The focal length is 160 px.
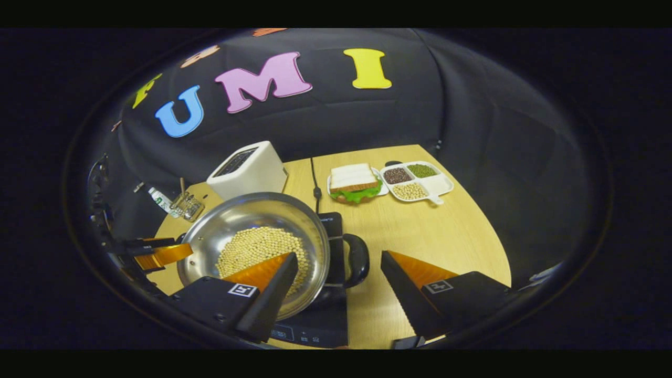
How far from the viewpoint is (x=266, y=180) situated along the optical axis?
334 mm

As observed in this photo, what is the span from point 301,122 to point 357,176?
1.256ft

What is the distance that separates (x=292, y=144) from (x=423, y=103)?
60.1 centimetres

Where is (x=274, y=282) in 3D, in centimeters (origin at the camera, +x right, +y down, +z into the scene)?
(-4.0, 6.0, 8.5)

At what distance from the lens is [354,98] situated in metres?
0.453

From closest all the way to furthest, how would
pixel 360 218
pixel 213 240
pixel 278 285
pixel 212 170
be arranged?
1. pixel 278 285
2. pixel 213 240
3. pixel 360 218
4. pixel 212 170

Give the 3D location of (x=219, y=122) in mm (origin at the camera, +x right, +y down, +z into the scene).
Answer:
(-499, -386, 430)

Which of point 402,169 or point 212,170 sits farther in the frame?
point 212,170

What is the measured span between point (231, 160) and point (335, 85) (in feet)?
1.452

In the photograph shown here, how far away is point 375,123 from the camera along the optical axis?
543mm

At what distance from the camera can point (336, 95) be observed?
0.437 meters

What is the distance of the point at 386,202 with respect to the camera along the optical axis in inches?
12.17

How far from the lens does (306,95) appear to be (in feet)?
1.403

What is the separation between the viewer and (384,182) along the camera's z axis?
13.81 inches

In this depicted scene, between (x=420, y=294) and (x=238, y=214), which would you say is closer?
(x=420, y=294)

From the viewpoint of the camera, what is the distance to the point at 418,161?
38.2 cm

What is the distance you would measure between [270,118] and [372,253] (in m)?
0.601

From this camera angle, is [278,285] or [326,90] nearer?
[278,285]

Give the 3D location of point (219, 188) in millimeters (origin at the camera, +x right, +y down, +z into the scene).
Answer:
(-251, -32, 269)

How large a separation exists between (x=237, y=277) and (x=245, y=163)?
26.9 centimetres

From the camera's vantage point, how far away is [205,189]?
557 mm

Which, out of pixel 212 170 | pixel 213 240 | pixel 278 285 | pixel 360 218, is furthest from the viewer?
pixel 212 170

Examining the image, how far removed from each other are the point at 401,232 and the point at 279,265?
0.689 ft
